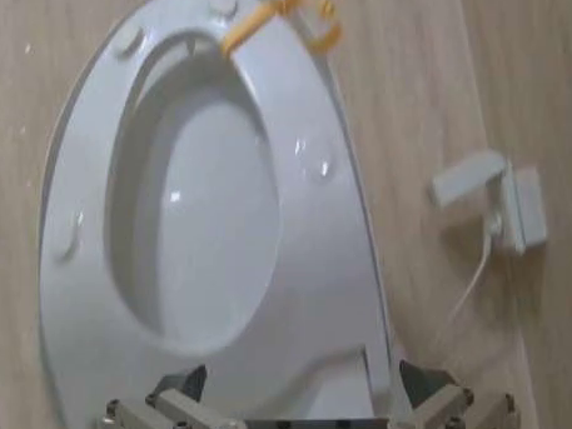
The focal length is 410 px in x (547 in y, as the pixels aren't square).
From where the picture was taken, pixel (368,393) is about 43.5 cm away.
Looking through the camera, pixel (344,400) is about 43.7 cm away.
Between pixel (149,257) and pixel (309,139), the one that comes first in depth is pixel (309,139).
Looking through the camera, pixel (427,69) is about 76.5 cm away.
Pixel (30,220) and pixel (349,230) differ in depth, and the closer of them is pixel (349,230).
